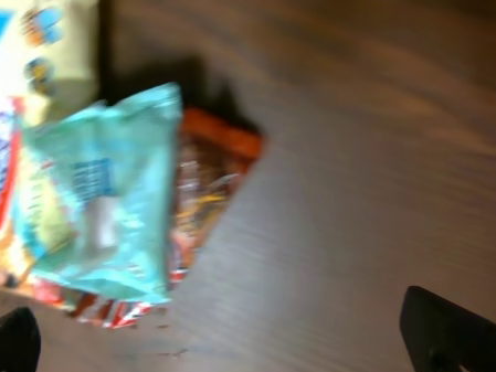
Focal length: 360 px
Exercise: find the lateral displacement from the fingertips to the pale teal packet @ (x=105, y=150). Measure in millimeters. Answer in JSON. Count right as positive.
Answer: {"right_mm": -48}
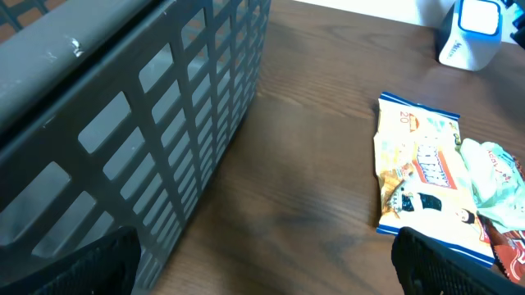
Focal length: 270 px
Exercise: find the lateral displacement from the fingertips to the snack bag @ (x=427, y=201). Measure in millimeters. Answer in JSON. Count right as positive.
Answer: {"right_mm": 190}
